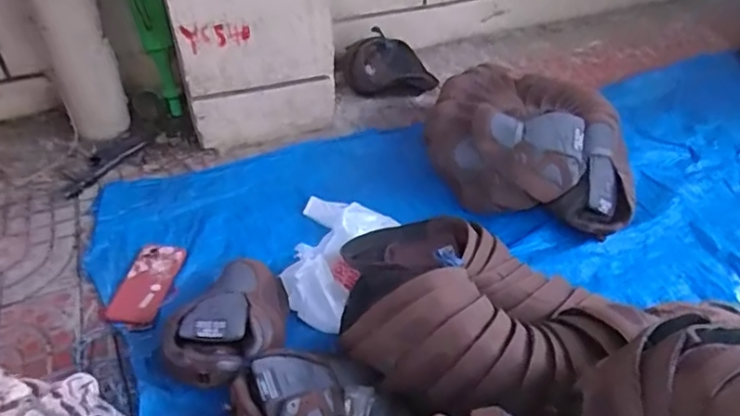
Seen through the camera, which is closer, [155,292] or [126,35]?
[155,292]

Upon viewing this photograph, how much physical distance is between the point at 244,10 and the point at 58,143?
0.53 m

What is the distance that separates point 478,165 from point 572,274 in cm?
25.8

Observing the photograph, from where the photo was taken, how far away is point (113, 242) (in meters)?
1.04

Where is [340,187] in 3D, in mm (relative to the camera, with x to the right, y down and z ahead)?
(-58, -42, 1124)

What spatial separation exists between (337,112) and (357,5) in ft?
0.95

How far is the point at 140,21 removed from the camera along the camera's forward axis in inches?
45.87

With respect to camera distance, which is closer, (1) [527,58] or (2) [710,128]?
(2) [710,128]

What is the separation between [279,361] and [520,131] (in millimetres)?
558

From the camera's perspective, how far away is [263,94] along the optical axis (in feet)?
3.91

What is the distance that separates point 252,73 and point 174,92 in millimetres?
273

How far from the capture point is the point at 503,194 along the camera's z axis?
1002 mm

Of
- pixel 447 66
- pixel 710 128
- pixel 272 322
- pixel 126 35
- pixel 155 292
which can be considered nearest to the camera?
pixel 272 322

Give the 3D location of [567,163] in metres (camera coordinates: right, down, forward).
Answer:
(0.336, -0.075, 0.957)

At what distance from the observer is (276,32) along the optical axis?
3.615 feet

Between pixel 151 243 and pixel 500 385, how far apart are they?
2.264 ft

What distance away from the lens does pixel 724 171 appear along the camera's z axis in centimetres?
124.1

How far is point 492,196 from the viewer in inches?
39.60

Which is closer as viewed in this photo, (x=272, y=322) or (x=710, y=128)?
(x=272, y=322)

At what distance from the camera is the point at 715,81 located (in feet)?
4.84

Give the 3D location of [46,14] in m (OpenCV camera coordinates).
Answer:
(-0.635, -0.380, 1.104)

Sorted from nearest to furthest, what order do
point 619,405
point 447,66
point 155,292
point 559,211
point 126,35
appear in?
point 619,405 < point 155,292 < point 559,211 < point 126,35 < point 447,66

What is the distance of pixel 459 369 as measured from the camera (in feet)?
2.16
